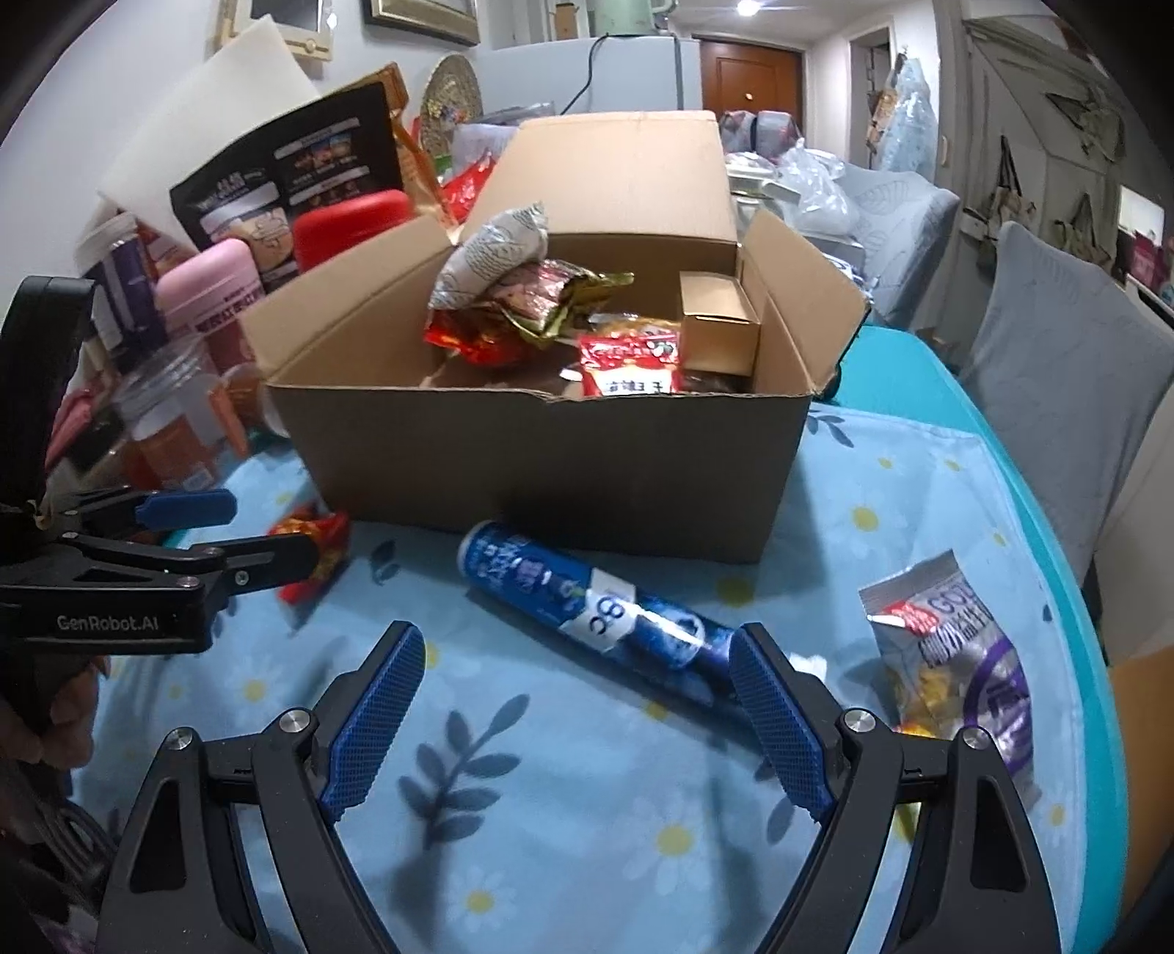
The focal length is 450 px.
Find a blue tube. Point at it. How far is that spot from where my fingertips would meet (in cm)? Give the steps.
Where the fingertips would meet: pixel (581, 625), depth ~ 12.9 cm
Blue tube: pixel (654, 637), depth ~ 14.4 cm
Ahead = object depth - fingertip depth = 14.4 - 12.9 = 1.5 cm
Right of the fingertips ~ 2.4 cm
Down from the fingertips ~ 0.9 cm
Total distance = sqrt(ahead**2 + right**2 + down**2) = sqrt(1.5**2 + 2.4**2 + 0.9**2) = 3.0 cm
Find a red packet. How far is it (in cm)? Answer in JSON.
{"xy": [617, 365], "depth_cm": 24.8}
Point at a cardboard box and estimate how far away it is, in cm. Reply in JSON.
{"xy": [674, 475], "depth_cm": 15.9}
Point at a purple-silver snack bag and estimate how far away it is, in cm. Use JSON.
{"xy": [931, 607], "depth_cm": 12.5}
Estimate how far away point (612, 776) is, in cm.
13.5
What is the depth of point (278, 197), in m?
0.285
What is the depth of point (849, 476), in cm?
22.6
